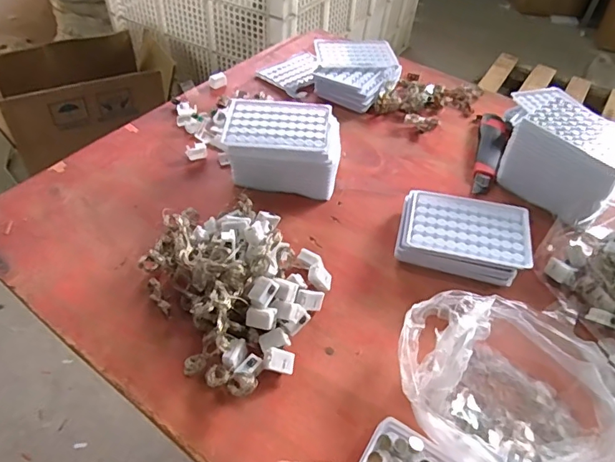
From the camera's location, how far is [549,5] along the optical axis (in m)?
2.235

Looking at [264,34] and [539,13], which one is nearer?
[264,34]

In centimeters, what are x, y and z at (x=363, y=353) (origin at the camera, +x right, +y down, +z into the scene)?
(5.5, 11.9, 45.5)

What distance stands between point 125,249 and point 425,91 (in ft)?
1.686

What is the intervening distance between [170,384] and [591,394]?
37.4 cm

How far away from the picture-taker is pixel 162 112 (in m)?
0.700

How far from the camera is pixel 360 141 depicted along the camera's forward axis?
0.689 meters

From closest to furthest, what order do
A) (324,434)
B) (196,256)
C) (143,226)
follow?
(324,434), (196,256), (143,226)

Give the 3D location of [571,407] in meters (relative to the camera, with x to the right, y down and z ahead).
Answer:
(0.241, 0.161, 0.427)

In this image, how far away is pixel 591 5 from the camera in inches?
85.25

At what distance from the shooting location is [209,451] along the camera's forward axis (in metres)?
0.385

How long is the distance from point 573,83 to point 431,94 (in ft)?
4.096

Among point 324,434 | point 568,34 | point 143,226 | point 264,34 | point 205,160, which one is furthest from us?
point 568,34

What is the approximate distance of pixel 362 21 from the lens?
149.5cm

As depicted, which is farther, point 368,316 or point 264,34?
point 264,34

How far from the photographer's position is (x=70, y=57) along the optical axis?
1.353 metres

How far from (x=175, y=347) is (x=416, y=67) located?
0.644 m

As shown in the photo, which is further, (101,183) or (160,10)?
(160,10)

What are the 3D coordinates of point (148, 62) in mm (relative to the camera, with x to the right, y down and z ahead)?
(-472, -502, 1393)

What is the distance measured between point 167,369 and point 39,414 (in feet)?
2.113

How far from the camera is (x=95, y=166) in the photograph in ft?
2.026

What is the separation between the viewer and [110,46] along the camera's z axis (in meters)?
1.365

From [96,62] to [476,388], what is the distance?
1367mm
